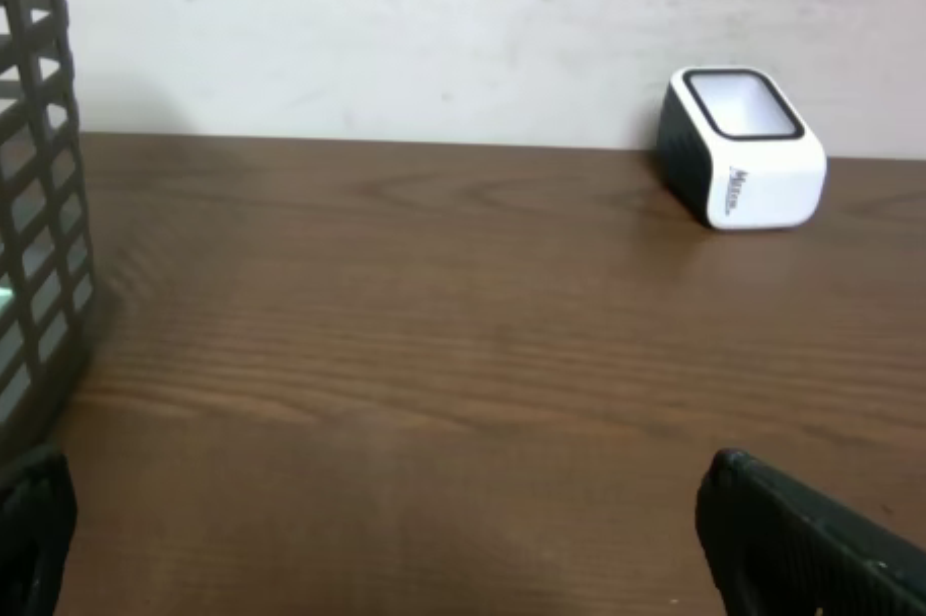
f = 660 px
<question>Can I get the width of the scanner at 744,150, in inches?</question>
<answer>5.0 inches.</answer>
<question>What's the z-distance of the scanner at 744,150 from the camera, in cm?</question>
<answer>46.0 centimeters.</answer>
